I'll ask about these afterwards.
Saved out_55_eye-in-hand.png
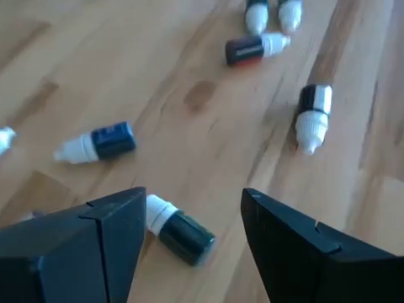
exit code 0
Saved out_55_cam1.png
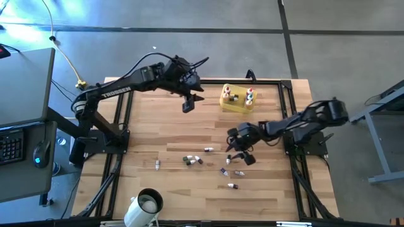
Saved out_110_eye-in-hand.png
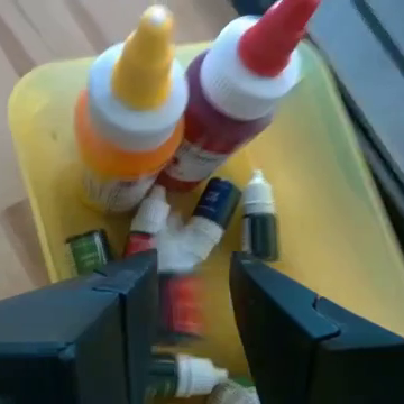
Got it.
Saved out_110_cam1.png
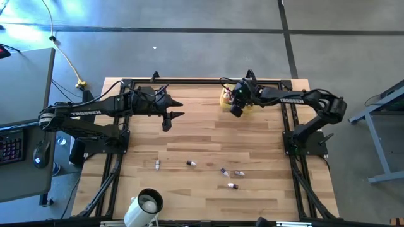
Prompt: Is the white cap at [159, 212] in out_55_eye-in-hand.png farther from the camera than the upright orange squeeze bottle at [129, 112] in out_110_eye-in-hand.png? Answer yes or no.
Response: Yes

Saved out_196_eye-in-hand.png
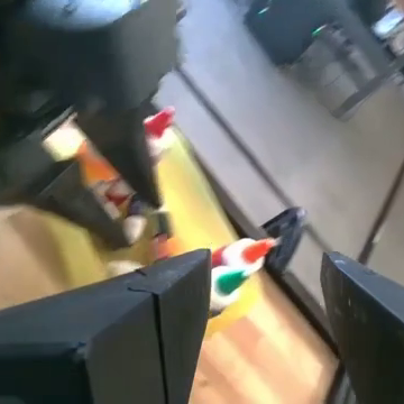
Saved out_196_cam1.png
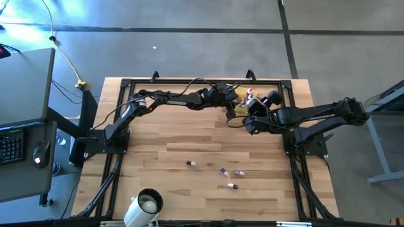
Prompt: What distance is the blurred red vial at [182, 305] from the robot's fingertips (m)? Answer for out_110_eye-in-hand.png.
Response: 0.060

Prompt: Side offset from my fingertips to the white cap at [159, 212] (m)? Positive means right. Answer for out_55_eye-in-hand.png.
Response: -0.017

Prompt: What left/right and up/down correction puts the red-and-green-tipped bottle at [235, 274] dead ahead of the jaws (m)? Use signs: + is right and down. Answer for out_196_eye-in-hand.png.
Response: [-0.013, 0.078]

